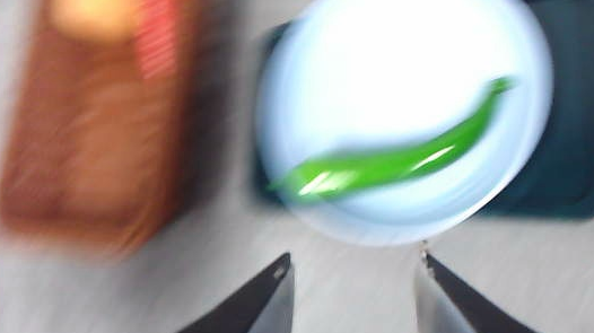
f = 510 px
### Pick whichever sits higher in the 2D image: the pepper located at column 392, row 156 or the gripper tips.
the pepper located at column 392, row 156

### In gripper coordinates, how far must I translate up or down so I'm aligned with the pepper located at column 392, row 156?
down by 42 millimetres

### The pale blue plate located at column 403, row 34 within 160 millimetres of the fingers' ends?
no

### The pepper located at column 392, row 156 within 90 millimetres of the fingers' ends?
no

